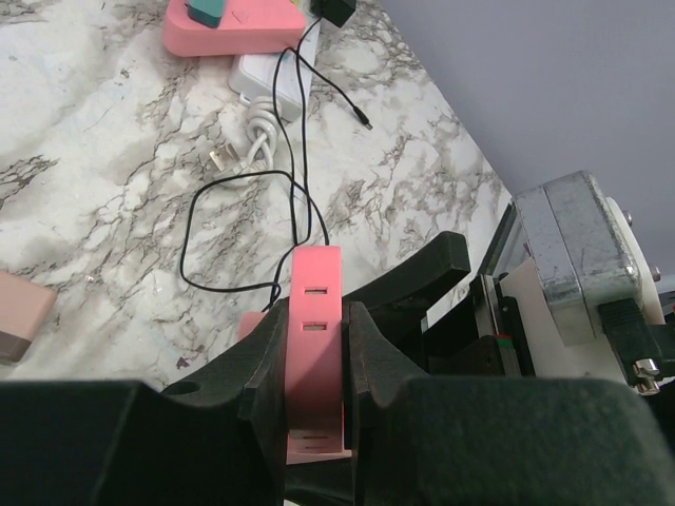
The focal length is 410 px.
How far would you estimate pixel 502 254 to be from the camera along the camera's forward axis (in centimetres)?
64.4

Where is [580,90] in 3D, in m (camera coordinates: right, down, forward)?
(0.357, -0.250, 0.609)

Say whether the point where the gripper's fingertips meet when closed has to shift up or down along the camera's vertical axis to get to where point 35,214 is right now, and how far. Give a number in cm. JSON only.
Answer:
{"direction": "up", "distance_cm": 4.8}

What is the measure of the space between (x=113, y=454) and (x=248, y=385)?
1.61 inches

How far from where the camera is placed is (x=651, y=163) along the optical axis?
0.621 metres

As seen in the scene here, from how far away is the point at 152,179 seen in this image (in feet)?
1.090

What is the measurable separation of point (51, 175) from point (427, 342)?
0.914ft

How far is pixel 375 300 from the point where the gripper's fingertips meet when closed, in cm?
5.2

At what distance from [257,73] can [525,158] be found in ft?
1.659

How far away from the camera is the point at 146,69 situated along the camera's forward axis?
35.9 centimetres

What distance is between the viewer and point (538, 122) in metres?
0.665

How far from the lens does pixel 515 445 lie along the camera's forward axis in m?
0.031

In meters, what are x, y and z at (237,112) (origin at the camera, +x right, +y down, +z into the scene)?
(-0.102, -0.144, 0.407)

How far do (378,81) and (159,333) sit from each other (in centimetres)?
45.0

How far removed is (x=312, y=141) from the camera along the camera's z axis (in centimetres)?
46.0

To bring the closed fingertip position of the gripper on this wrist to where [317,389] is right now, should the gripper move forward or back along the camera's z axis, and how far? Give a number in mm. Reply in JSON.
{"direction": "back", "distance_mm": 35}

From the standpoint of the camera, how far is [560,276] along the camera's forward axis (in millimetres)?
110

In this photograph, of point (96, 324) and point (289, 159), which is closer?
point (96, 324)

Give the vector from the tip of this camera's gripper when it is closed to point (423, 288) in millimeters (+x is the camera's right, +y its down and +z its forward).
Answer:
(42, -6, 31)

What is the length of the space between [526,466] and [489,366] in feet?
0.429

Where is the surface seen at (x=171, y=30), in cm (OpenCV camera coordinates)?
(-14.0, -18.9, 33.8)

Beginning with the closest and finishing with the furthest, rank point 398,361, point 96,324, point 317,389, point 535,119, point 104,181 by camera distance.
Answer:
point 398,361, point 317,389, point 96,324, point 104,181, point 535,119

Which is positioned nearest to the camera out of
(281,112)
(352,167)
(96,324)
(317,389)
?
(317,389)

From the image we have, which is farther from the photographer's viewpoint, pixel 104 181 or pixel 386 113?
pixel 386 113

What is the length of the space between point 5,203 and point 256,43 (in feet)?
0.818

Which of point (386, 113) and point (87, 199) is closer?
point (87, 199)

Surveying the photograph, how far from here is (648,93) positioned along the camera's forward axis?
1.874ft
